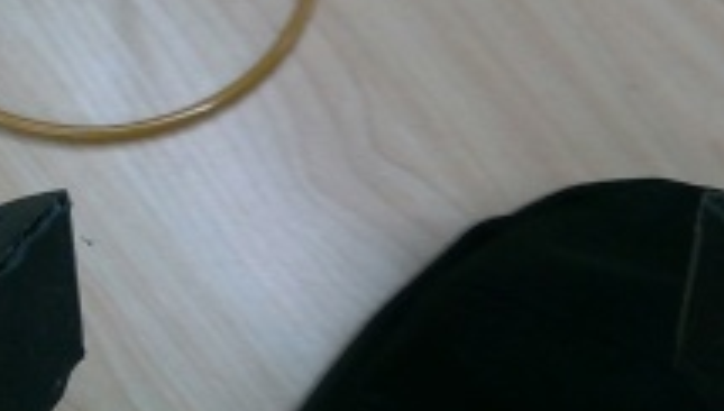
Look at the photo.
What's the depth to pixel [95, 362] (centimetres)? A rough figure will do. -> Approximately 21 centimetres
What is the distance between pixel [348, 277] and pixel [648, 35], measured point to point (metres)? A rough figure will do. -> Approximately 0.15 metres
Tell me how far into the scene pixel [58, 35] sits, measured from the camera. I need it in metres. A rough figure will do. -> Approximately 0.24 metres
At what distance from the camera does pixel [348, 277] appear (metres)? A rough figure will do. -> Approximately 0.24 metres
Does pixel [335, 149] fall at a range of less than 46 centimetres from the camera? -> Yes
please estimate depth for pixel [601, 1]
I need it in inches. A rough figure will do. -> Approximately 11 inches
